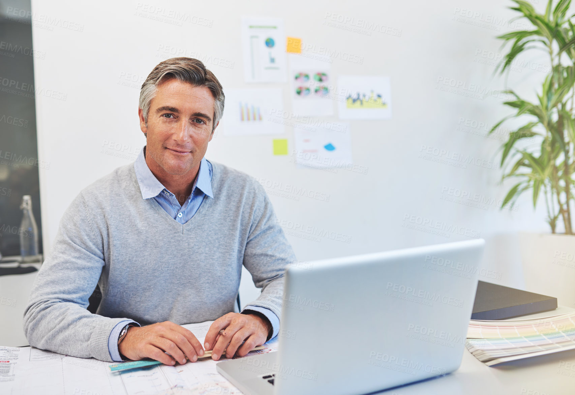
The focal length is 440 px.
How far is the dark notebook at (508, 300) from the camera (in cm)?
117.6
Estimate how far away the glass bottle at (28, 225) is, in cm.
206.4
